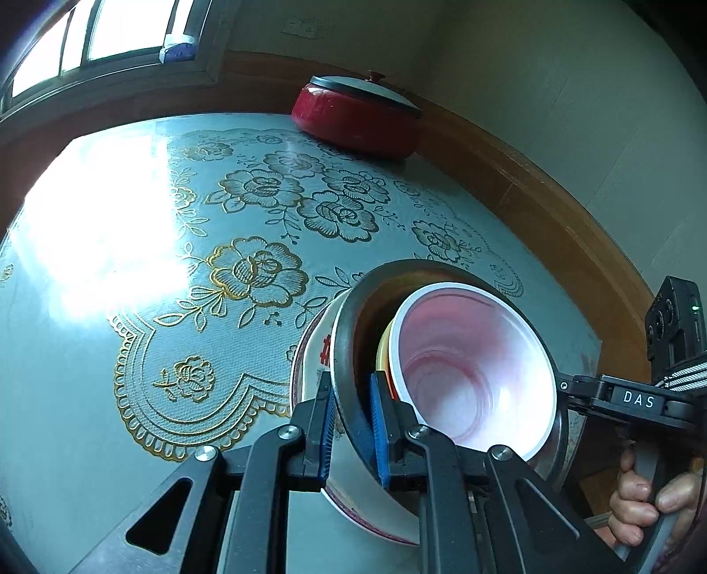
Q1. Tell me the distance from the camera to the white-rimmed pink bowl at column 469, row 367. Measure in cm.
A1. ~17.1 cm

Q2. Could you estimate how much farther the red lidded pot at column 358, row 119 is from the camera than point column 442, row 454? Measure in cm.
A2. ~41.1 cm

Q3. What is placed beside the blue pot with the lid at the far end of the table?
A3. The lidded pot at the far end of the table is red, not blue, and nothing is placed right beside it.

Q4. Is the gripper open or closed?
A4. Partly open

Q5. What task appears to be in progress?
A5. Stacking or unstacking bowls

